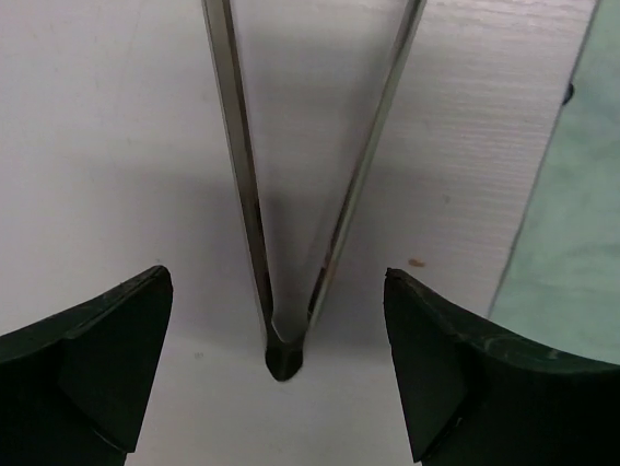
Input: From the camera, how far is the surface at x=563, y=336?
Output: It's about 18.5 cm away.
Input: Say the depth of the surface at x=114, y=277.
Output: It's roughly 21.3 cm from the lens.
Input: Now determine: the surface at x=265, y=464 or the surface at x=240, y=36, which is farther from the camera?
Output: The surface at x=265, y=464, by depth.
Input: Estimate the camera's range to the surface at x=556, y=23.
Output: I'd estimate 13.9 cm.
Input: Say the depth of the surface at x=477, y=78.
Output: I'd estimate 15.0 cm.
